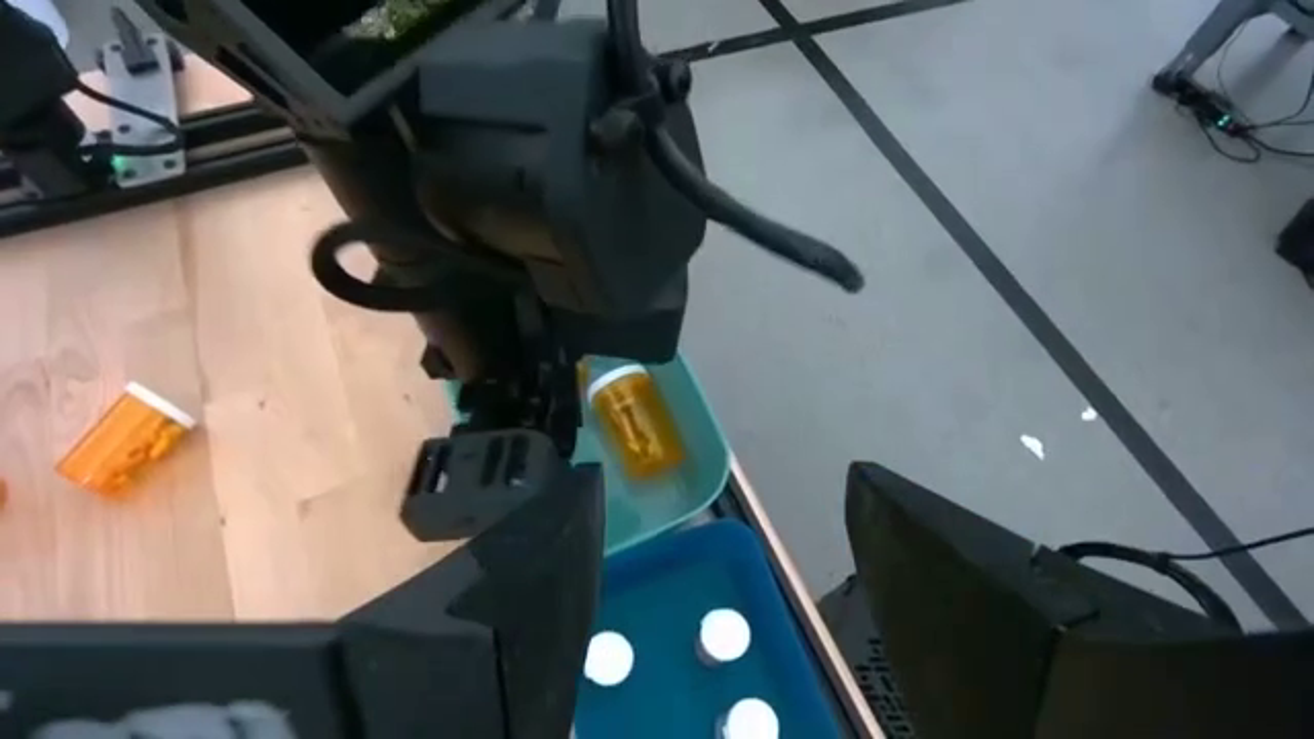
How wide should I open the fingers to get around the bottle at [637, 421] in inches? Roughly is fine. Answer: 2 inches
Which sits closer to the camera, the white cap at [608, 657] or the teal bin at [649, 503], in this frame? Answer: The white cap
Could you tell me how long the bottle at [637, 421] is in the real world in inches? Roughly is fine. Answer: 3 inches
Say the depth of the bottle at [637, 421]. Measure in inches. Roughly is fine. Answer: 17 inches
